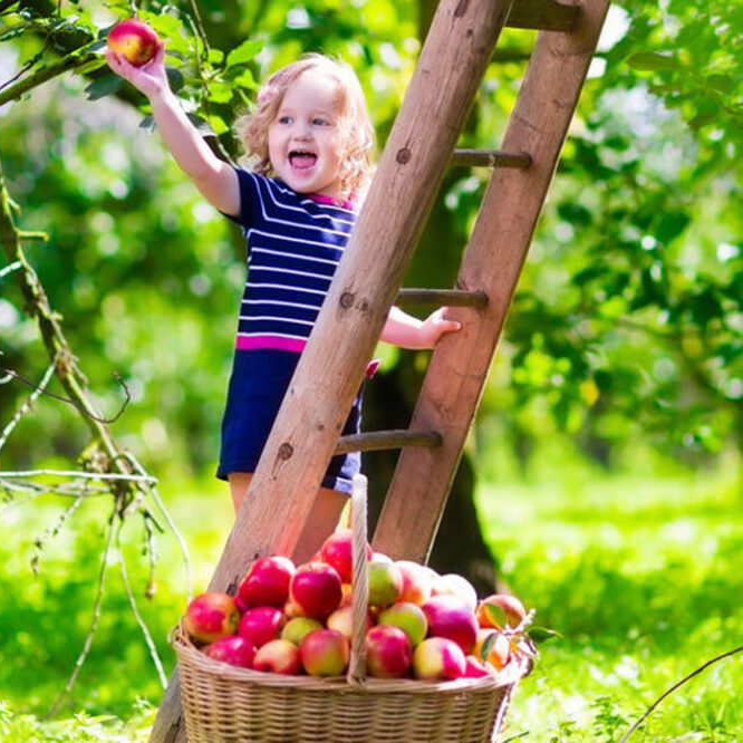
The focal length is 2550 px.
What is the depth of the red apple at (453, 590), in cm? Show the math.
Edges: (432, 581), (477, 598)
True size ≈ 8.4 cm
Size in pixels = √((477 − 432)² + (598 − 581)²) = 48 px
Depth = focal length × true size / size in pixels = 2550 × 8.4 / 48 = 446.2 cm
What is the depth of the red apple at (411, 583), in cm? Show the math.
Edges: (414, 562), (414, 603)
True size ≈ 6.9 cm
Size in pixels = 603 − 562 = 41 px
Depth = focal length × true size / size in pixels = 2550 × 6.9 / 41 = 429.1 cm
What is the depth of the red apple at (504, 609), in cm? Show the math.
Edges: (476, 611), (526, 611)
True size ≈ 8.8 cm
Size in pixels = 526 − 476 = 50 px
Depth = focal length × true size / size in pixels = 2550 × 8.8 / 50 = 448.8 cm
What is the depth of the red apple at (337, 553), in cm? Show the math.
Edges: (344, 529), (344, 583)
True size ≈ 9.3 cm
Size in pixels = 583 − 529 = 54 px
Depth = focal length × true size / size in pixels = 2550 × 9.3 / 54 = 439.2 cm
